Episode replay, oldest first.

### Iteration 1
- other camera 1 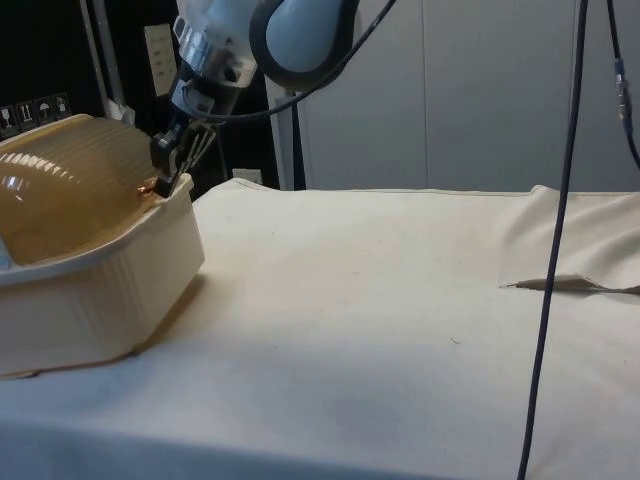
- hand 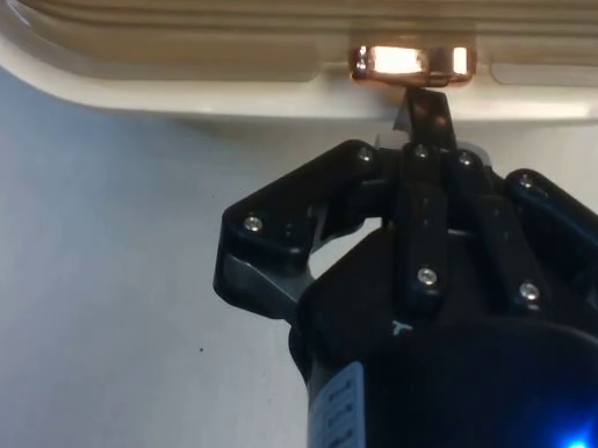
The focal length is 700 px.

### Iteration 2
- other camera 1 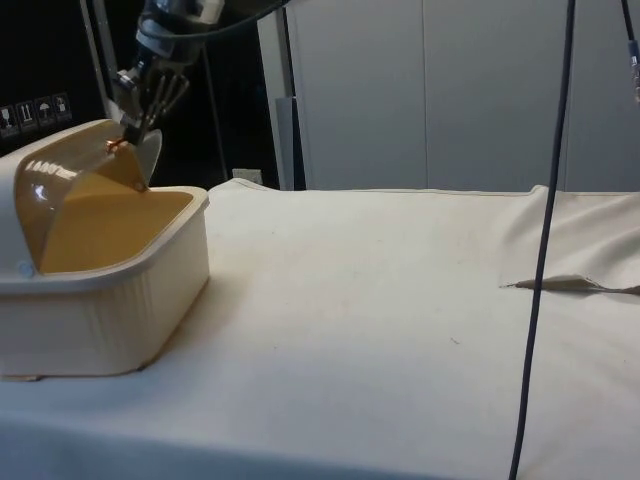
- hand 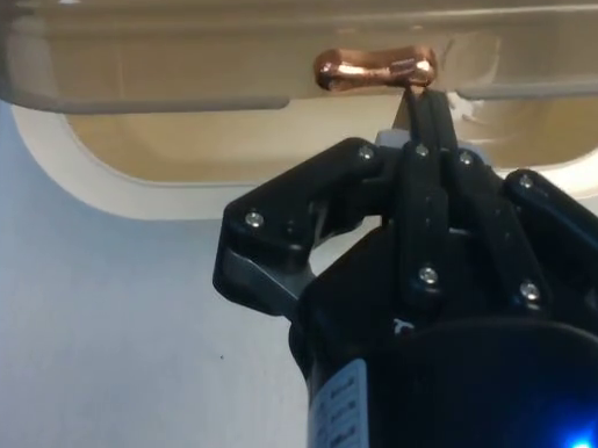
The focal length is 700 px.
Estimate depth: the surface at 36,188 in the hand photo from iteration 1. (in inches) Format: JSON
{"value_in": 17.2}
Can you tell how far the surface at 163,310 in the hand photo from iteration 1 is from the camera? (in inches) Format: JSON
{"value_in": 17.7}
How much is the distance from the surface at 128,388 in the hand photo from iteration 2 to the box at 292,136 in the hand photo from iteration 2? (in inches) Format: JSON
{"value_in": 8.9}
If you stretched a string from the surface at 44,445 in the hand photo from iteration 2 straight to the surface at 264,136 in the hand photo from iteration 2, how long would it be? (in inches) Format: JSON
{"value_in": 11.4}
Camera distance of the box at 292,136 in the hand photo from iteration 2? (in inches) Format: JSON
{"value_in": 19.7}
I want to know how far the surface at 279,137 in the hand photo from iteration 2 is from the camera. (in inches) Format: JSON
{"value_in": 19.7}
